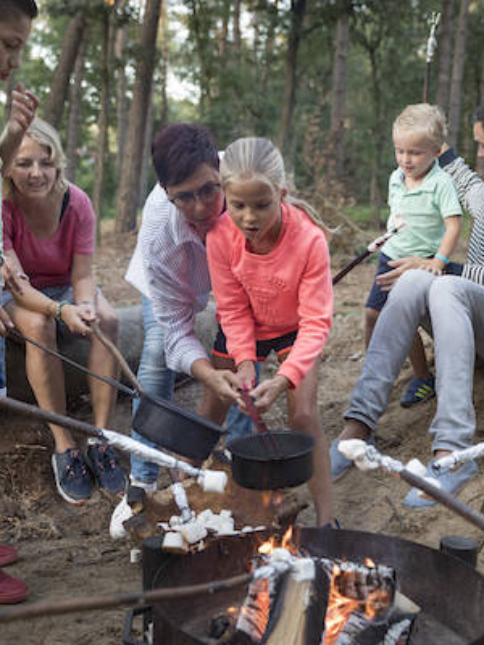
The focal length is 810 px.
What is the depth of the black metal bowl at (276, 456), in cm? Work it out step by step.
Opposite edges: (230, 460), (312, 460)
Actual span ≈ 23.9 cm
Span in the image = 312 − 230 = 82 px
Distance from the camera = focal length × actual span / span in the image = 810 × 23.9 / 82 = 236.1 cm
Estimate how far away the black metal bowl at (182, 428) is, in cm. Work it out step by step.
Opposite edges: (133, 413), (216, 446)
Actual span ≈ 27.6 cm
Span in the image = √((216 − 133)² + (446 − 413)²) = 89 px
Distance from the camera = focal length × actual span / span in the image = 810 × 27.6 / 89 = 251.2 cm
